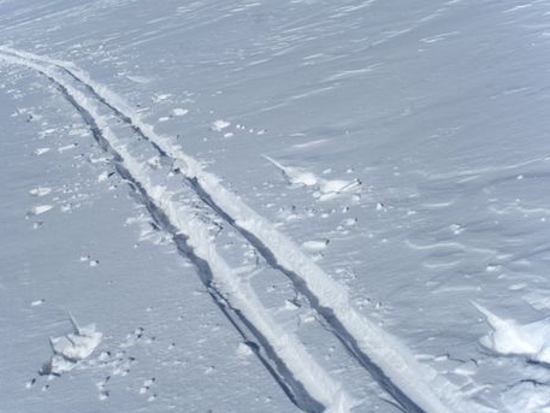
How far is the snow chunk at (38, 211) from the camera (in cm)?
600.8
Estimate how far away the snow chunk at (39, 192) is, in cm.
636.9
